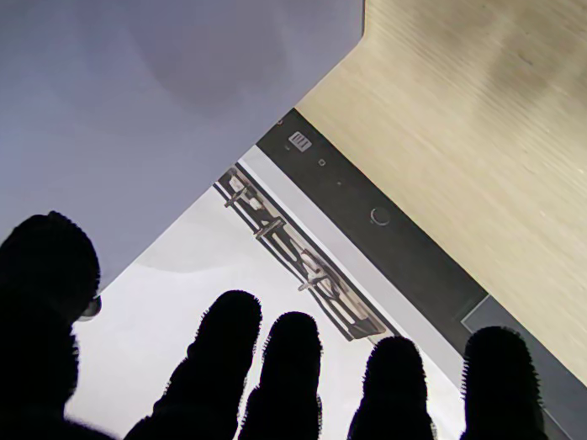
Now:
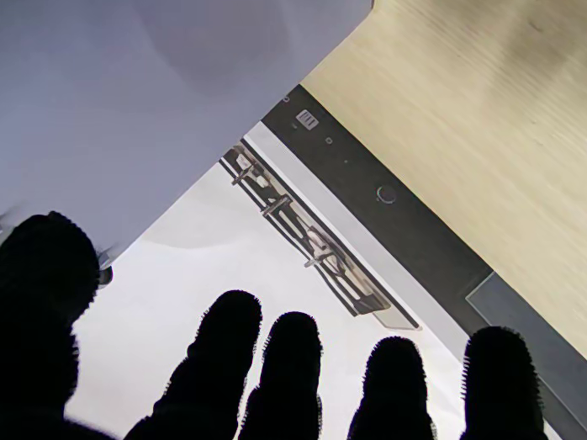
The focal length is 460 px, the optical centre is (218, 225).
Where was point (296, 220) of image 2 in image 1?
[289, 243]
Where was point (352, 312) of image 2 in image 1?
[347, 336]
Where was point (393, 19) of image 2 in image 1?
[382, 48]
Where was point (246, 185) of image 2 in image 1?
[239, 207]
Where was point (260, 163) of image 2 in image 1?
[253, 185]
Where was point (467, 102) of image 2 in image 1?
[458, 129]
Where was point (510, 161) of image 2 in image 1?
[503, 188]
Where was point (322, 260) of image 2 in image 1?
[316, 283]
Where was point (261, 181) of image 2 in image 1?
[255, 203]
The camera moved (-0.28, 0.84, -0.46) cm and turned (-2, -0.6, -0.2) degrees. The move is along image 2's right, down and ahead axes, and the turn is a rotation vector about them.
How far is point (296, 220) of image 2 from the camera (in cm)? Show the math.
Match in image 1: (289, 243)
Lens distortion: small
Corrected for the turn = (289, 243) rotated by (2, 0.6, 0.2) degrees = (294, 227)
Shift in y = 227 - 220 = 7 px, too small to triangulate
Depth ≈ 56.3 cm
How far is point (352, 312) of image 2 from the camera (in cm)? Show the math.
Match in image 1: (347, 336)
Lens distortion: small
Corrected for the turn = (347, 336) rotated by (2, 0.6, 0.2) degrees = (351, 320)
Shift in y = 320 - 312 = 8 px, too small to triangulate
Depth ≈ 52.4 cm
